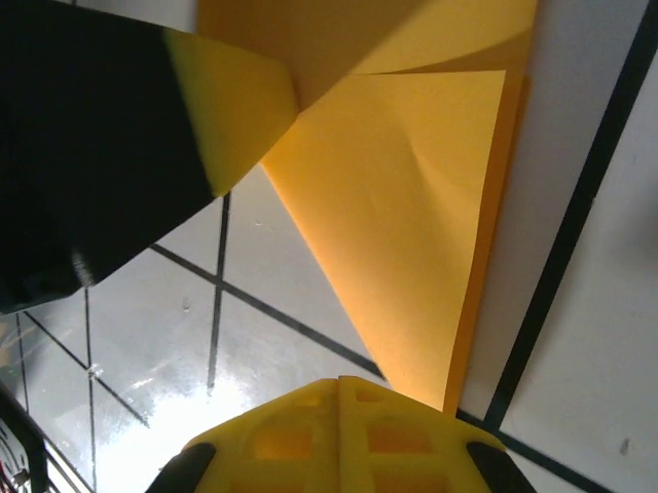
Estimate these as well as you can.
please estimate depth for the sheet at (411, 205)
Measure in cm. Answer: 9.9
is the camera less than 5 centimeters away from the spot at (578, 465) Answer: Nope.
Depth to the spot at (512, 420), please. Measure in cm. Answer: 9.8
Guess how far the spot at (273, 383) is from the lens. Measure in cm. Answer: 14.4
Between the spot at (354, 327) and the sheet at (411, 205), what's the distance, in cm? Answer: 4.1
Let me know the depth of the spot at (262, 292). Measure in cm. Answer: 13.8
